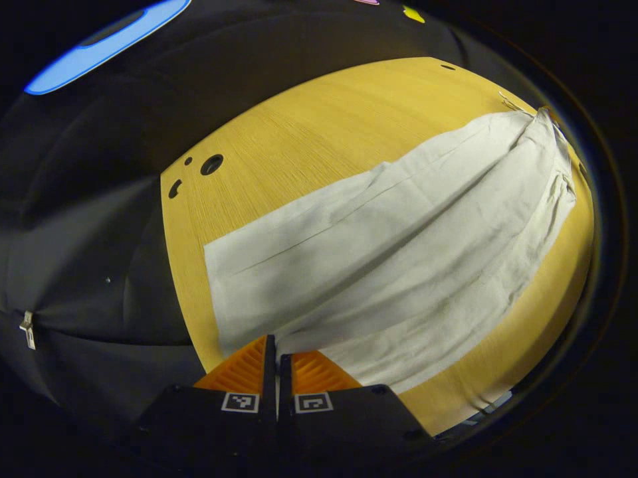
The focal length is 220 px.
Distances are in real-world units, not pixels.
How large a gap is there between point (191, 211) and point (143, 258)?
26.2 centimetres

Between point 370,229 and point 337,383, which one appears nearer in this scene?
point 337,383

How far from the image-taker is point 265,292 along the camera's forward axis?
22.0cm

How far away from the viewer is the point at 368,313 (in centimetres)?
18.3

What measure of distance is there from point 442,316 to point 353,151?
0.257m

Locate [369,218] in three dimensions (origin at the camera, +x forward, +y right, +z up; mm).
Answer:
(225, 55, 25)

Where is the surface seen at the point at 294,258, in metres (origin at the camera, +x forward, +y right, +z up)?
(0.230, -0.026, -0.024)

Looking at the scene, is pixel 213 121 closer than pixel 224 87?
No

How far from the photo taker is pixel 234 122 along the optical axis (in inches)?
16.20

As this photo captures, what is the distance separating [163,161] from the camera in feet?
1.289

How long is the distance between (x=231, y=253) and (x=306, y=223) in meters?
0.107

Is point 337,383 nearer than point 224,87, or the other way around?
point 337,383

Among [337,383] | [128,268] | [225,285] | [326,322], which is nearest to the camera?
[337,383]

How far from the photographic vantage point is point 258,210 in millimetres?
279

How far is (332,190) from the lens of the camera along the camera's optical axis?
0.253 m

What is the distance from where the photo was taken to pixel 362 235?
219 millimetres

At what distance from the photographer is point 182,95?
25.6cm

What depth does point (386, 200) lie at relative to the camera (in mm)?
227

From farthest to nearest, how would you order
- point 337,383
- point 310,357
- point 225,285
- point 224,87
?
point 224,87, point 225,285, point 310,357, point 337,383

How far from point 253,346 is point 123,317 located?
1.696 feet

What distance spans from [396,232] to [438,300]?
88 mm

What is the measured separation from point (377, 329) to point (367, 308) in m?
0.026

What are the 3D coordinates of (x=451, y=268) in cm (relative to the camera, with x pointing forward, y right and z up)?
(18.1, 13.4, -3.2)
